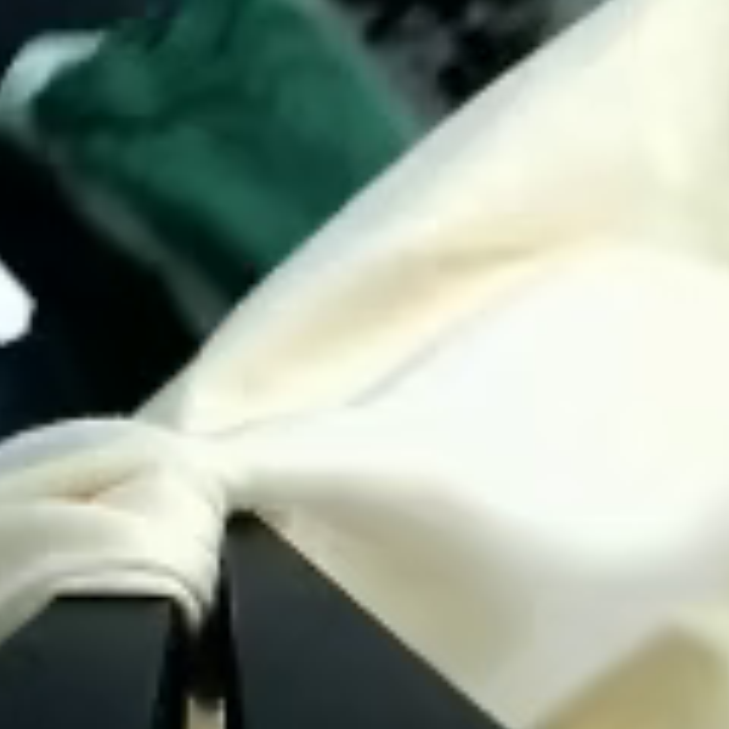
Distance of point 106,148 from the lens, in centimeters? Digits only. 78.5
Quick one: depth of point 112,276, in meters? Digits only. 0.818
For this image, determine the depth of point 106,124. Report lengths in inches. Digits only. 31.1
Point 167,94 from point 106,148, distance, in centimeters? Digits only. 5.3
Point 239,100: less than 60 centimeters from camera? No.
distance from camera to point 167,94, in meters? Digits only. 0.813
